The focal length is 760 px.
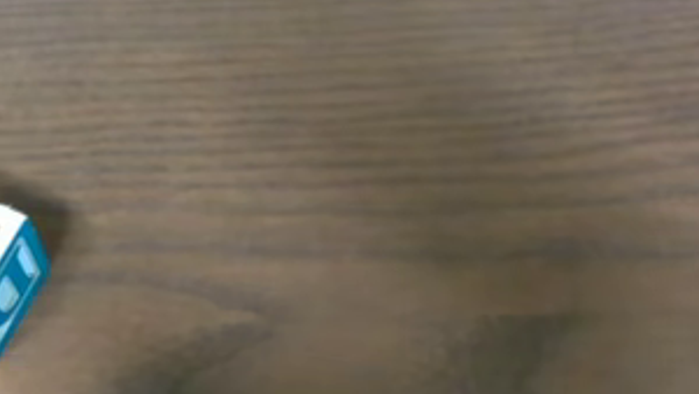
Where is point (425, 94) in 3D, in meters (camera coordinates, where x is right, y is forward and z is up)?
(0.020, 0.227, 0.029)

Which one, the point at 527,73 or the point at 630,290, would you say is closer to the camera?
the point at 630,290

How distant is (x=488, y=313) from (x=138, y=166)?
9.8cm

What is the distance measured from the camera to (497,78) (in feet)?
0.77

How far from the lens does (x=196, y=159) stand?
8.04 inches

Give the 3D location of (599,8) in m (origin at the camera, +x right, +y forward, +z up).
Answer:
(0.074, 0.253, 0.057)

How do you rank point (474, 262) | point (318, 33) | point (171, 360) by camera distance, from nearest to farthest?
point (171, 360), point (474, 262), point (318, 33)

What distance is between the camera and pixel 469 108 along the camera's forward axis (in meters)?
0.23

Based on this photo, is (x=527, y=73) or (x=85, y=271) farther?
(x=527, y=73)

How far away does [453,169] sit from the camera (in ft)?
0.71

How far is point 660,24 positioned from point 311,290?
0.14m

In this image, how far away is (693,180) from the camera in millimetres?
226

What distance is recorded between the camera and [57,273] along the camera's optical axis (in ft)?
0.59

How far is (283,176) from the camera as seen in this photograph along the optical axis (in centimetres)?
20.6

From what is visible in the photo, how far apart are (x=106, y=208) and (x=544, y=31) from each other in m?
0.14

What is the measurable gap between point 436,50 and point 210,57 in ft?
0.22

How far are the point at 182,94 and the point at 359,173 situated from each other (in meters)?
0.06

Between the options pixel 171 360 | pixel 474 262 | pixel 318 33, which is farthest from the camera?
pixel 318 33

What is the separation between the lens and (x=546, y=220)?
0.21 m

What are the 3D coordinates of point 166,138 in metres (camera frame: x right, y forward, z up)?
(-0.051, 0.206, 0.016)

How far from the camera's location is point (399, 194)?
0.686 feet

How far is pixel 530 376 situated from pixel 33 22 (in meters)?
0.17
